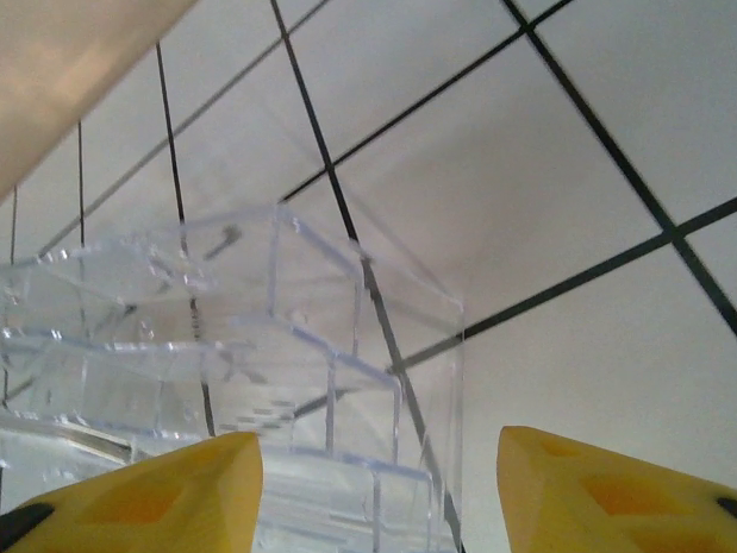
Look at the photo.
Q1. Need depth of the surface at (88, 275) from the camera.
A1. 31.1 centimeters or so.

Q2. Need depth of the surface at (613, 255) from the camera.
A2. 14.7 centimeters or so.

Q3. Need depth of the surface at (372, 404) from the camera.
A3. 17.7 centimeters or so.

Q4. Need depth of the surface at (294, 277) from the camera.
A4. 21.4 centimeters or so.

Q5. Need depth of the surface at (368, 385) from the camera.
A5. 18.0 centimeters or so.

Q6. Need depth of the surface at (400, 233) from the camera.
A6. 19.1 centimeters or so.

